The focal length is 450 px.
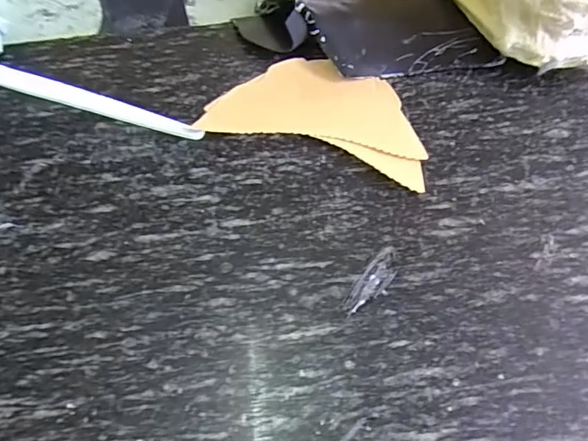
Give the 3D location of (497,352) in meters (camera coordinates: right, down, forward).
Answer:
(0.094, 0.061, 0.201)

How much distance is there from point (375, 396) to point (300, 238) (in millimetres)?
85

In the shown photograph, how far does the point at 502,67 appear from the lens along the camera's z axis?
265mm

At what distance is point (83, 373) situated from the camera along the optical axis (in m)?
0.22

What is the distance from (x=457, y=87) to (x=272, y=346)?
18.4 cm

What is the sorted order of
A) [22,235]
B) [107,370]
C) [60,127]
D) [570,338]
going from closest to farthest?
[570,338] < [107,370] < [22,235] < [60,127]

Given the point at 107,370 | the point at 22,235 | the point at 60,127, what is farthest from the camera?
the point at 60,127

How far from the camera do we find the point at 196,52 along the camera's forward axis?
29.6 cm

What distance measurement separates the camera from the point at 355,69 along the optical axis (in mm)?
266

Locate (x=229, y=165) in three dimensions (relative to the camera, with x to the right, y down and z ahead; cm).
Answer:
(-3.6, -3.1, 25.9)

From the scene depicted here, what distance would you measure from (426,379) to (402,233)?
7.2 centimetres

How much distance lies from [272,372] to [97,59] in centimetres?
23.0

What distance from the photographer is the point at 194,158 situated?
0.26m

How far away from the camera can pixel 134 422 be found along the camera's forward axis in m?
0.21

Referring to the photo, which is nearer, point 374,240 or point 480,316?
point 480,316

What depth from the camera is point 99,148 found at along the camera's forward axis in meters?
0.27

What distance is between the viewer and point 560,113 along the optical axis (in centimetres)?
25.0

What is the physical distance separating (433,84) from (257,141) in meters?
0.11

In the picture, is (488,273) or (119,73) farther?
(119,73)

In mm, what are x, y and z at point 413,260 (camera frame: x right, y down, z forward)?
(61, 20, 224)

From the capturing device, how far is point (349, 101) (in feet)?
0.87

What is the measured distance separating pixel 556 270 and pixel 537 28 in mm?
133
